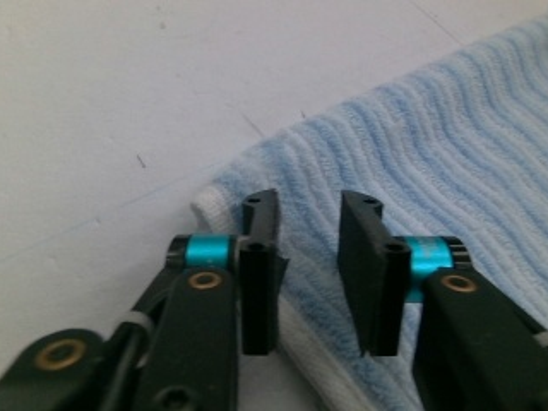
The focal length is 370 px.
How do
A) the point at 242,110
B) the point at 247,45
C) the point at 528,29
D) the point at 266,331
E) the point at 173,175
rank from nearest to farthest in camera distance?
the point at 266,331
the point at 173,175
the point at 242,110
the point at 247,45
the point at 528,29

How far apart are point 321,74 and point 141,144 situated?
86mm

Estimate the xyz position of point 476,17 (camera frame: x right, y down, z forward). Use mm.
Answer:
(127, -117, 230)

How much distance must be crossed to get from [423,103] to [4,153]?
0.150 metres

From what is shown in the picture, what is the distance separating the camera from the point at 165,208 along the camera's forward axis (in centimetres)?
11.4

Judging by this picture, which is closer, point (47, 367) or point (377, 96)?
point (47, 367)

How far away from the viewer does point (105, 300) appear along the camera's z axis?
9.6 centimetres

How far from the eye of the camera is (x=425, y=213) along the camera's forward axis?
130 mm

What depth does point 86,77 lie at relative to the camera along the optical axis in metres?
0.133

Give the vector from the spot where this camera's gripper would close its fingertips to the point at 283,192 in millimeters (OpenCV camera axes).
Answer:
(-6, -11, -1)

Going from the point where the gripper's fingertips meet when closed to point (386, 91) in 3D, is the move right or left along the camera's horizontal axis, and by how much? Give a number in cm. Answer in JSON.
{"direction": "right", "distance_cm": 3.2}

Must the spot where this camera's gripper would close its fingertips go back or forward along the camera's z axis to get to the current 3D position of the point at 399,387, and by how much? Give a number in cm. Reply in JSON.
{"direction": "back", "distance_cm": 2.7}

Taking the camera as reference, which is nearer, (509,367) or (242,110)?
(509,367)

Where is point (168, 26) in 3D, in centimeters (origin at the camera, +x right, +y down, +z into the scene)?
(-4.5, -7.6, 15.7)

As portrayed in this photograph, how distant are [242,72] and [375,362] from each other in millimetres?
119

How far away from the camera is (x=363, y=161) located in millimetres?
134

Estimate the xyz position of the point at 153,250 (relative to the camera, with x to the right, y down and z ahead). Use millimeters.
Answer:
(-35, 13, 106)

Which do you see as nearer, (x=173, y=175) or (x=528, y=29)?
(x=173, y=175)

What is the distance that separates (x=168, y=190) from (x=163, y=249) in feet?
0.065

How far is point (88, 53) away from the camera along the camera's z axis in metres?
0.139

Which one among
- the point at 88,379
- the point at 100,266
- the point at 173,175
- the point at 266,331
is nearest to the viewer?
the point at 88,379

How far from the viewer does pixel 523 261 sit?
0.121m

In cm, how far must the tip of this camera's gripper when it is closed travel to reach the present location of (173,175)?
4.6

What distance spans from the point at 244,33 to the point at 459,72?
3.87 inches

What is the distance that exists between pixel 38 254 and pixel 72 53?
8.0cm

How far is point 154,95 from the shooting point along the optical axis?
0.447ft

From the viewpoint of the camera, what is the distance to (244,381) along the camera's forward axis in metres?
0.089
